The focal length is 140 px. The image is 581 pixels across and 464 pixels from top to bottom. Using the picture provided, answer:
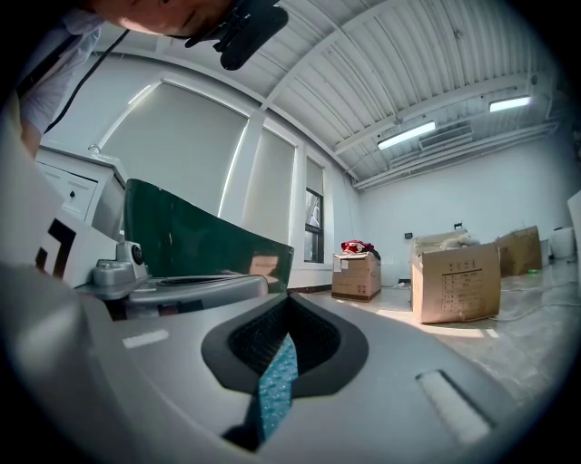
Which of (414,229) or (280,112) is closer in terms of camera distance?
(280,112)

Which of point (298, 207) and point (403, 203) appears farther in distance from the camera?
point (403, 203)

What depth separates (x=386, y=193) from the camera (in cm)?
313.4

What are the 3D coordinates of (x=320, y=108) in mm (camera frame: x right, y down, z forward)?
(512, -2117, 1926)

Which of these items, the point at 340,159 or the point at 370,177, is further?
the point at 370,177

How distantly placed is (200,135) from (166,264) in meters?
1.75

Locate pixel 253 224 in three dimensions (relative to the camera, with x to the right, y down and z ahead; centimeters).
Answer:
(-46.6, -5.2, 164.8)

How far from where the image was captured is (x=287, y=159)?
220.8cm

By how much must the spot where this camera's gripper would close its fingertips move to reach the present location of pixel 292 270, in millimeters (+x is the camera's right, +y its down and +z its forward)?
(20, 472, 1562)

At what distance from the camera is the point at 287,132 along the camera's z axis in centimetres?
213.3

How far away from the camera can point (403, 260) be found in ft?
8.29

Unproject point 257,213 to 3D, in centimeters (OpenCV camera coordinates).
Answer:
(-43.5, -19.2, 170.1)

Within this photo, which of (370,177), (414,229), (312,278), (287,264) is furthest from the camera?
(370,177)

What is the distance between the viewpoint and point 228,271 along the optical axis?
0.64m

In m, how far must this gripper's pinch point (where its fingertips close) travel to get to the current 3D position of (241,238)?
0.64

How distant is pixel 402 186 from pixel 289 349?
3983 millimetres

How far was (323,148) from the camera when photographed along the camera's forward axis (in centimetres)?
253.2

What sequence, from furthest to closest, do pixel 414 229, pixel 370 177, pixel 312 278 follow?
pixel 370 177
pixel 414 229
pixel 312 278

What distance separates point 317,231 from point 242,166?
1697 millimetres

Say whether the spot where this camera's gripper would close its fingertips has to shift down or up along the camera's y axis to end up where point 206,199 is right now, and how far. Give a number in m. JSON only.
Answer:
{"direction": "up", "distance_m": 0.374}

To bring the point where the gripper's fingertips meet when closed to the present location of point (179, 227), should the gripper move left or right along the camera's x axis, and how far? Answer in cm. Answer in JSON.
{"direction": "left", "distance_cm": 44.2}

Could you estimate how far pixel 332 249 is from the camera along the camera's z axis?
7.635 feet

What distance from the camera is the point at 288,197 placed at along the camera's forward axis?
2.08m

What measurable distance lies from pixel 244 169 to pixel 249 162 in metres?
0.13

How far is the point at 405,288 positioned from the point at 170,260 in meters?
2.85

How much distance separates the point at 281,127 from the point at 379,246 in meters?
3.32

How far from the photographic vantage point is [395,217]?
9.389 ft
